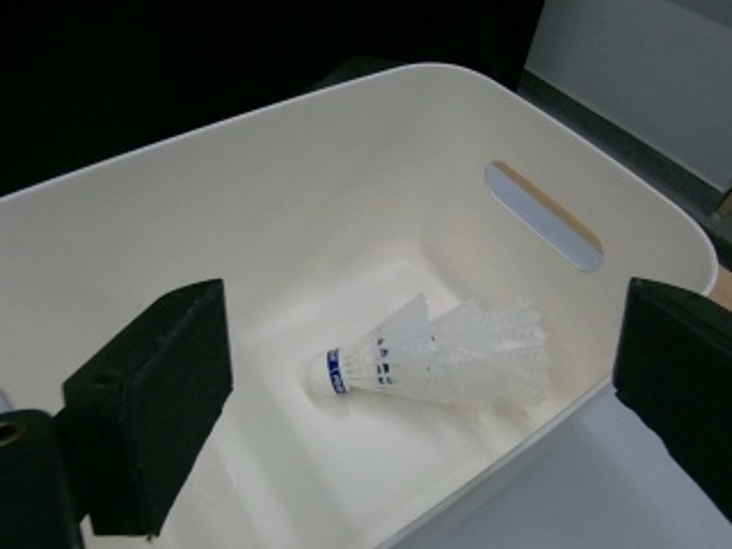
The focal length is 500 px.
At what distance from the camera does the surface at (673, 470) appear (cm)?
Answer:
27.6 centimeters
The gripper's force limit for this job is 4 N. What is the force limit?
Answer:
4 N
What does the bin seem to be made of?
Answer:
The bin seems to be made of smooth plastic.
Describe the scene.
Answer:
A white shuttlecock with a blue band lies on its side in an off-white bin with rounded corners and a slot-shaped handle hole. Two dark gripper fingers reach in from the left and right edges. The background is very dark at the upper left and grey at the upper right.
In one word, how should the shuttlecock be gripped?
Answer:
Gently
